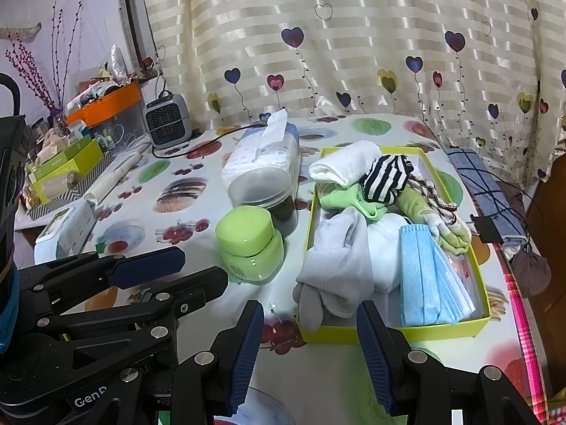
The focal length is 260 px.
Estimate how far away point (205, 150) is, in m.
0.520
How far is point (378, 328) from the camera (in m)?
0.095
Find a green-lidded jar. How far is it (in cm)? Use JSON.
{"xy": [249, 246], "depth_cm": 21.3}
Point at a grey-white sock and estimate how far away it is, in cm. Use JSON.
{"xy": [339, 263], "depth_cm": 17.7}
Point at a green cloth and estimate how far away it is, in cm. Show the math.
Position in the image: (347, 201)
Edges: (329, 193), (387, 209)
Apparent size = sqrt((387 - 329)^2 + (209 - 193)^2) = 60 px
Real size: about 5.6 cm
Depth = focal length * real size / apparent size = 260 * 5.6 / 60 = 24.3 cm
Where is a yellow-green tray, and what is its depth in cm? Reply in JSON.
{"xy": [437, 332], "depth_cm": 17.0}
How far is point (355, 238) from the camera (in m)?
0.187
